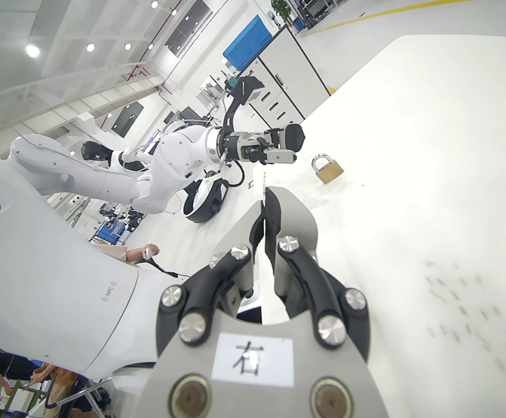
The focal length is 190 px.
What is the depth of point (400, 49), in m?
0.44
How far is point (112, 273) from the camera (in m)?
0.38
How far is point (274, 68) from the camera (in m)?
1.67
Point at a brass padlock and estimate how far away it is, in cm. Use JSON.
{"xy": [331, 170], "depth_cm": 36.5}
